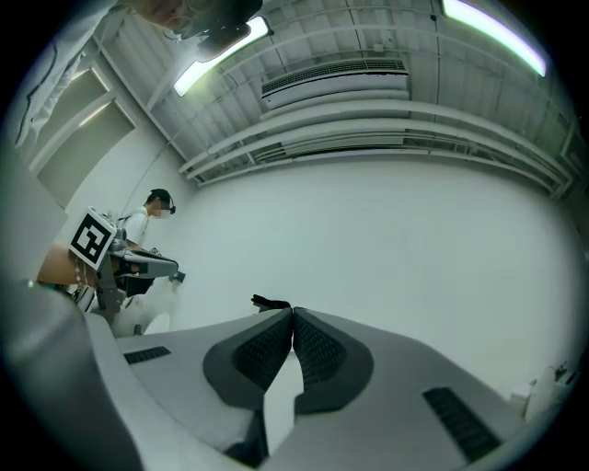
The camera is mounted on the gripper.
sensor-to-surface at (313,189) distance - 124 cm
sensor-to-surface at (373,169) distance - 116 cm
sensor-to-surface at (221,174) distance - 218 cm
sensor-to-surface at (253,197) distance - 150 cm
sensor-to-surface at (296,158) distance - 145 cm
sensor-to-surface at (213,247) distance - 126 cm
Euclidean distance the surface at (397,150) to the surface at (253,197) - 158 cm
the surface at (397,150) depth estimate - 104 cm
